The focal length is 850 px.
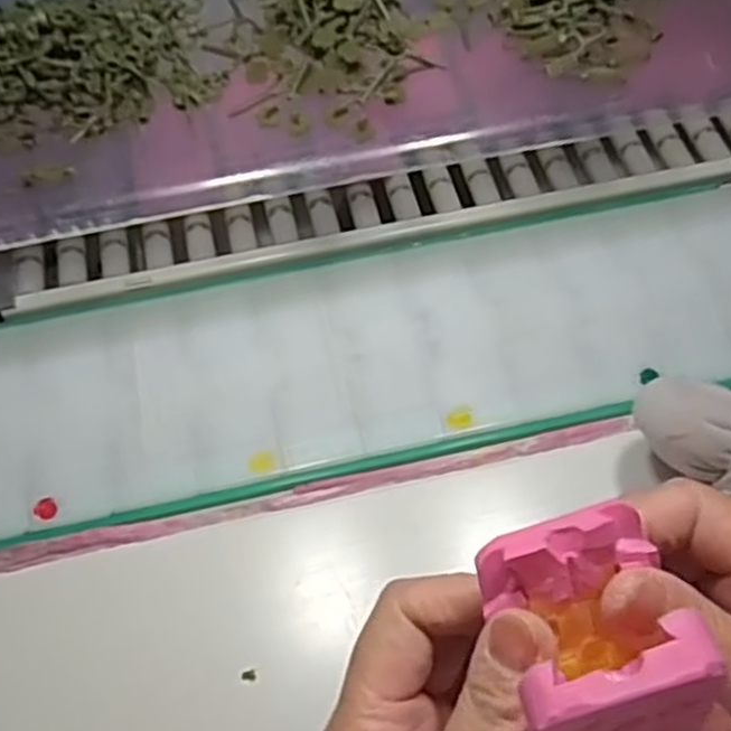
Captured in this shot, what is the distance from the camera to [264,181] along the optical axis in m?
0.358

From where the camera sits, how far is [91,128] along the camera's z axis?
36.8 centimetres

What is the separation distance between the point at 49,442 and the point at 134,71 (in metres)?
0.174

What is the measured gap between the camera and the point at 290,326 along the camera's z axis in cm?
42.8

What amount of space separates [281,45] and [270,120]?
40mm

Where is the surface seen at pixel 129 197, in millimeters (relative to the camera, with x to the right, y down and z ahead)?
(-100, -72, 361)

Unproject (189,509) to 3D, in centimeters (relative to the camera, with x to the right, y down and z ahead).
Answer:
(-8.0, 6.5, 38.9)

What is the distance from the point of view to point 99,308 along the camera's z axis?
0.440 metres

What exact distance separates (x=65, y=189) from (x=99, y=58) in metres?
0.061

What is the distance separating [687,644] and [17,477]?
308 mm

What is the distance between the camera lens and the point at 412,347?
41.9 cm

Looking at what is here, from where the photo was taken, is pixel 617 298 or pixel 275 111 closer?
pixel 275 111

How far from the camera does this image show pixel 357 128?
368 mm

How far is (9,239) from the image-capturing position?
0.351m

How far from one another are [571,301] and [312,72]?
0.169m

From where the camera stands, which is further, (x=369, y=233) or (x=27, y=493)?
(x=369, y=233)

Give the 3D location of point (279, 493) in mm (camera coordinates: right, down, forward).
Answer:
(-39, 58, 393)

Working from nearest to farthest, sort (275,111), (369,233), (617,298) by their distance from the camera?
1. (275,111)
2. (617,298)
3. (369,233)

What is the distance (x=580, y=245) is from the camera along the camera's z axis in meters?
0.438

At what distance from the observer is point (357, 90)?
1.232ft

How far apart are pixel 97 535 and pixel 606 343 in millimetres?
256

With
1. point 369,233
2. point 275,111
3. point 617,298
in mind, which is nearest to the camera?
point 275,111
